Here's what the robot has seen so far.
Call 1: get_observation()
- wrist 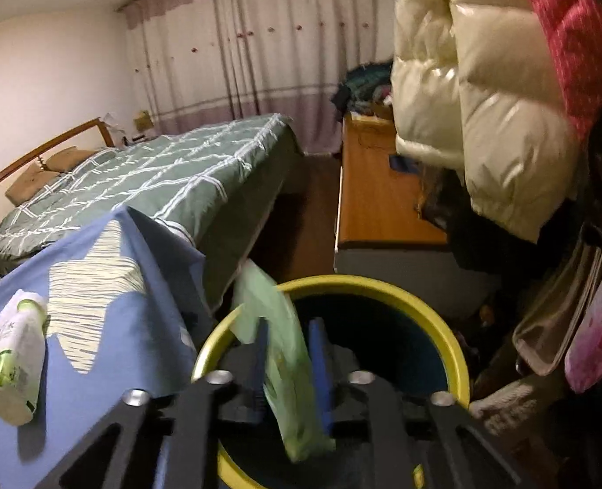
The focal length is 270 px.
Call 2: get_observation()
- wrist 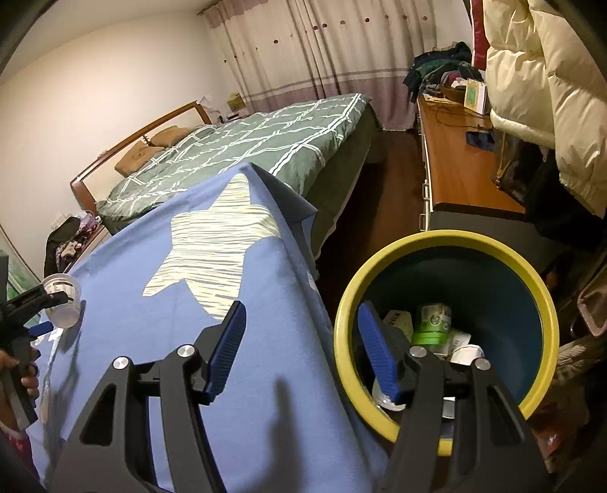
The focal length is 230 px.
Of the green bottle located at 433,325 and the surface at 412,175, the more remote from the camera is the surface at 412,175.
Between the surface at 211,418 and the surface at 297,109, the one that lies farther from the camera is the surface at 297,109.
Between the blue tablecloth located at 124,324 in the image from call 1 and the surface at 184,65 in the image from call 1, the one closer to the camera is the blue tablecloth located at 124,324 in the image from call 1.
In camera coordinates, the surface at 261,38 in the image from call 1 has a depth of 219.2 cm.
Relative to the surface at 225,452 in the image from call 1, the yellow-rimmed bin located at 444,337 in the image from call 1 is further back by 5.8 cm.
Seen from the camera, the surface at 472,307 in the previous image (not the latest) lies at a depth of 57.8 cm.
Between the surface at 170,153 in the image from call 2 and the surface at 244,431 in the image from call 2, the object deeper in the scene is the surface at 170,153 in the image from call 2.
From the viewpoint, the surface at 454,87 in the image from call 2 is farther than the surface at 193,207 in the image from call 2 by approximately 76.5 cm.
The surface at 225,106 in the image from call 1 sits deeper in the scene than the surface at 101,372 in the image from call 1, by 251.8 cm.
